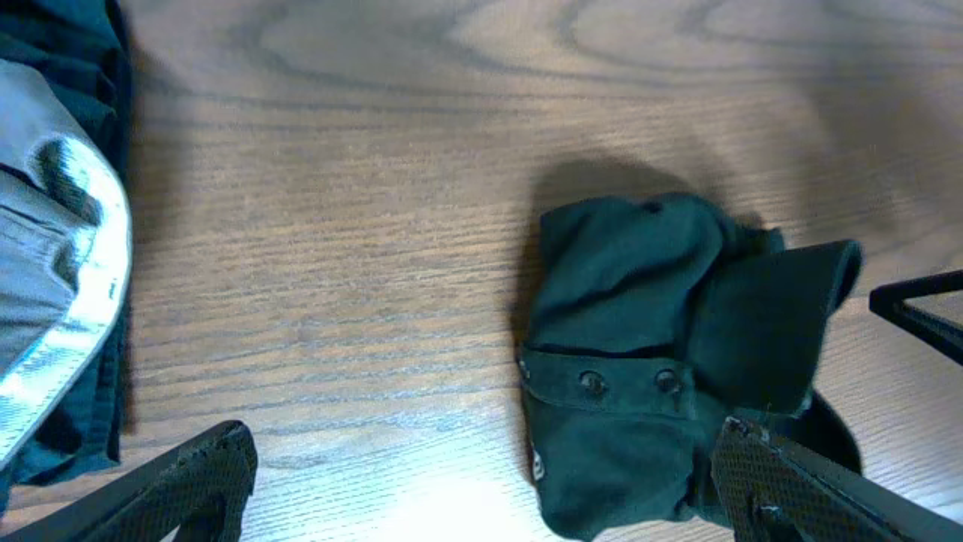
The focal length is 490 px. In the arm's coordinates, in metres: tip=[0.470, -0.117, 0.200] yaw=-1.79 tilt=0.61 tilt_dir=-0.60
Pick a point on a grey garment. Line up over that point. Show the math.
Grey garment: at (65, 213)
Where the gripper would land: (395, 360)
Offset right in the image ≈ -0.133 m
Offset up in the image ≈ 0.063 m
Image right, in the arm's axes = (cos(yaw), sin(yaw)) = (cos(-1.79), sin(-1.79)) = (-0.217, -0.976)
Image up, in the arm's axes = (-sin(yaw), cos(yaw)) = (0.976, -0.217)
Move = offset right · image right + offset up · image up = -0.133 · (-0.217, -0.976) + 0.063 · (0.976, -0.217) = (0.090, 0.116) m
Target = tip + move = (0.470, -0.117) + (0.090, 0.116) = (0.560, -0.001) m
Length of the move = √(0.090² + 0.116²) = 0.147 m
Already lined up (within 0.02 m)? 0.147 ≥ 0.02, so no
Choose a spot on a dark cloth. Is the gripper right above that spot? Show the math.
Dark cloth: at (683, 309)
Where the gripper would land: (395, 360)
Offset right in the image ≈ 0.148 m
Offset up in the image ≈ 0.033 m
Image right, in the arm's axes = (cos(yaw), sin(yaw)) = (cos(-1.79), sin(-1.79)) = (-0.217, -0.976)
Image up, in the arm's axes = (-sin(yaw), cos(yaw)) = (0.976, -0.217)
Move = offset right · image right + offset up · image up = 0.148 · (-0.217, -0.976) + 0.033 · (0.976, -0.217) = (0.000, -0.152) m
Target = tip + move = (0.470, -0.117) + (0.000, -0.152) = (0.470, -0.269) m
Length of the move = √(0.000² + (-0.152)²) = 0.152 m
Lined up (within 0.02 m)? 0.152 ≥ 0.02, so no
